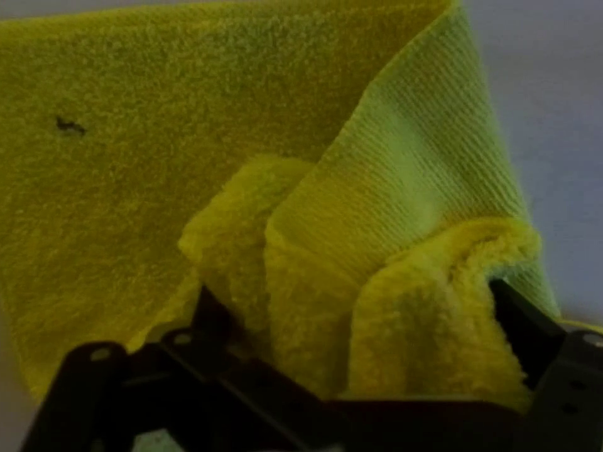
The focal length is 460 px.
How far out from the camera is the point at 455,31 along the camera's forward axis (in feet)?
0.446

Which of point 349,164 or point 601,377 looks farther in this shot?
point 349,164

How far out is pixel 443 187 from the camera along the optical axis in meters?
0.142

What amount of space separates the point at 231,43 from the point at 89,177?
0.216 ft

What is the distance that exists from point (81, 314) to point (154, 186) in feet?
0.186

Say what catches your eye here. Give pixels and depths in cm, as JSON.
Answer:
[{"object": "towel", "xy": [112, 188], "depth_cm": 15.4}]

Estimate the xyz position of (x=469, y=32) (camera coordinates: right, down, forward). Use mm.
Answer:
(48, -56, 138)

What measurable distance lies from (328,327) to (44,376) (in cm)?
12.1

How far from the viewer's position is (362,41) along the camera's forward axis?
0.145m

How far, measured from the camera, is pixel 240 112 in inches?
5.88

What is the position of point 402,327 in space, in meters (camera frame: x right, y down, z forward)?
(0.027, 0.027, 0.125)

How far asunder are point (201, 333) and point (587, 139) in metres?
0.136

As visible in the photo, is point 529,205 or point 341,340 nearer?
point 341,340

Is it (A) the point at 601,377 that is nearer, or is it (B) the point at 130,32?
(A) the point at 601,377

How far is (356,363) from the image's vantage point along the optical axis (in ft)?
0.411

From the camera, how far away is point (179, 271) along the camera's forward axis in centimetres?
16.0

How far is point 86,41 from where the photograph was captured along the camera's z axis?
0.141m

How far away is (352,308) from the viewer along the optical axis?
128 millimetres
